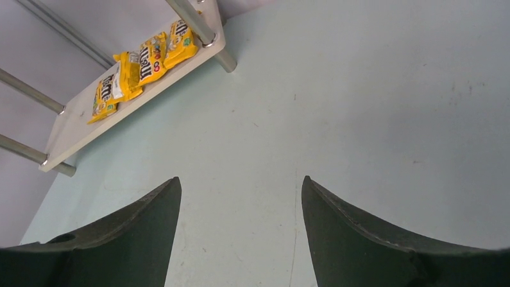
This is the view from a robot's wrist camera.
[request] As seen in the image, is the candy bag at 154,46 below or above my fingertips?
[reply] above
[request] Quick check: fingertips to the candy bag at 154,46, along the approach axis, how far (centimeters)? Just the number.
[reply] 38.8
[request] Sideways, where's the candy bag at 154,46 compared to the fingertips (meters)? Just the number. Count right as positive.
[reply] -0.158
